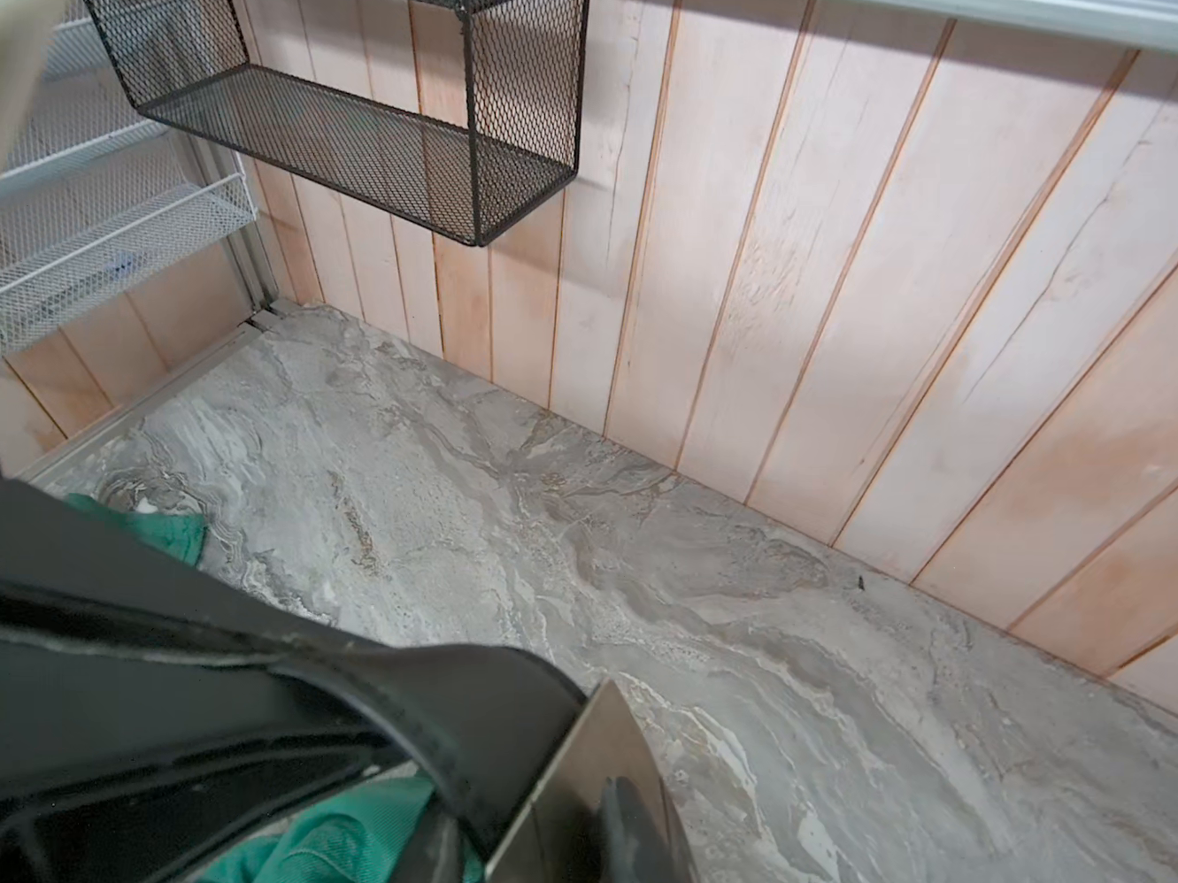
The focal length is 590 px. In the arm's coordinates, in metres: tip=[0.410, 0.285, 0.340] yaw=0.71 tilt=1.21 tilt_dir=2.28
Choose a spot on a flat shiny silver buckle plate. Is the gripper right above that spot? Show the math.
Flat shiny silver buckle plate: pixel (573, 805)
Where the gripper would land: (542, 816)
Offset right in the picture ≈ 0.006 m
Offset up in the picture ≈ 0.000 m
Picture right, in the arm's axes = (cos(yaw), sin(yaw)) = (cos(0.71), sin(0.71)) = (0.758, 0.652)
Picture up, in the arm's axes = (-sin(yaw), cos(yaw)) = (-0.652, 0.758)
Move = offset right × picture right + offset up × picture up = 0.006 × (0.758, 0.652) + 0.000 × (-0.652, 0.758) = (0.005, 0.004) m
New position = tip + move = (0.410, 0.285) + (0.005, 0.004) = (0.415, 0.289) m
Length of the move = √(0.005² + 0.004²) = 0.006 m
Lined up (within 0.02 m)? 0.006 < 0.02, so yes
